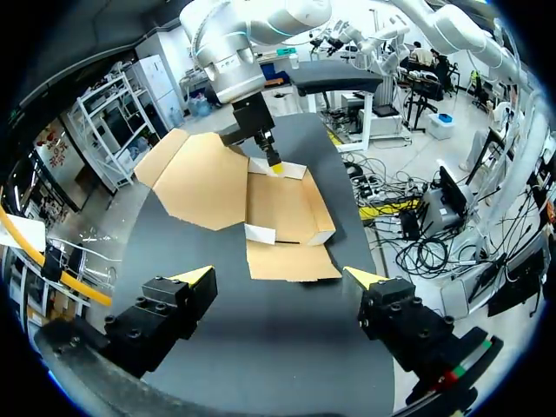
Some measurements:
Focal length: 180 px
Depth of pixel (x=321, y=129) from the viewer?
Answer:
58.8 cm.
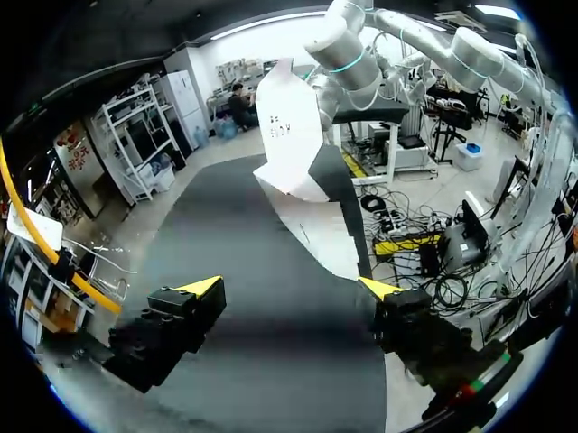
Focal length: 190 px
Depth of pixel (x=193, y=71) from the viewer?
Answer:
317.2 cm.
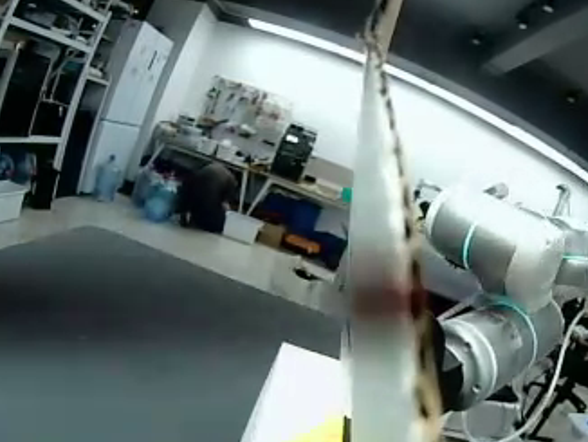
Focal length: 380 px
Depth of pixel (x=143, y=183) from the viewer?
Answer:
383.6 cm.
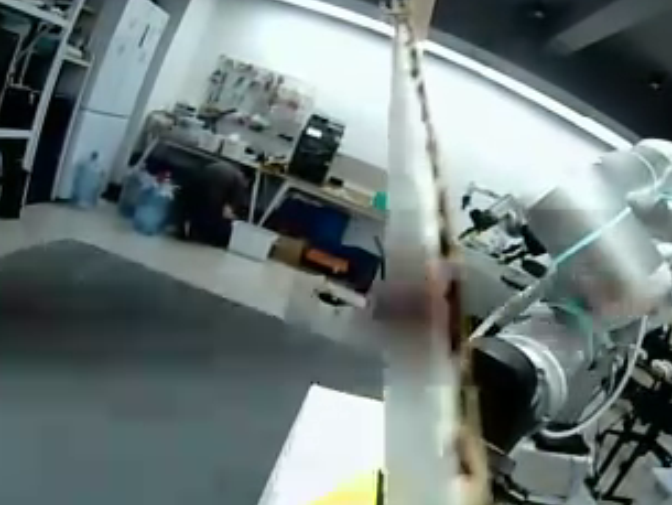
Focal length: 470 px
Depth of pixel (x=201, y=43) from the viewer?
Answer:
476.2 cm.
